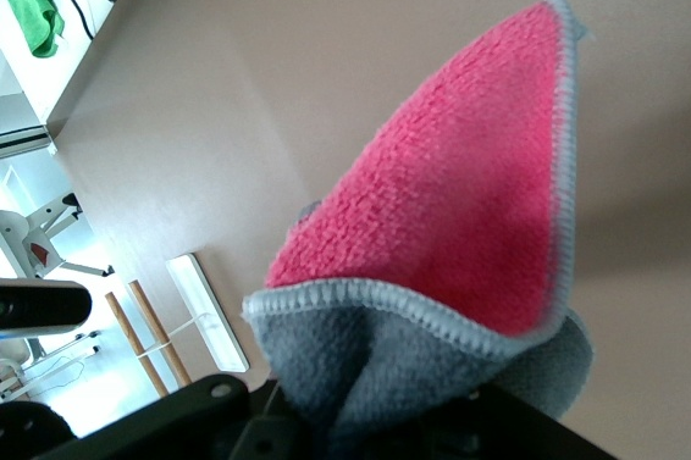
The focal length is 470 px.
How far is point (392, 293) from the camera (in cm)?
10.0
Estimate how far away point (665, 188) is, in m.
0.349
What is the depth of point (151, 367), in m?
0.854
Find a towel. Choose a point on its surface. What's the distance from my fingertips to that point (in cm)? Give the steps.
Where the fingertips would meet: at (362, 341), depth: about 16.4 cm
Towel: at (421, 261), depth: about 11.2 cm
Ahead = object depth - fingertip depth = 11.2 - 16.4 = -5.2 cm
Right of the fingertips: about 1.7 cm
Down from the fingertips: about -3.8 cm
Straight-line distance = sqrt(ahead^2 + right^2 + down^2) = sqrt((-5.2)^2 + 1.7^2 + (-3.8)^2) = 6.7 cm
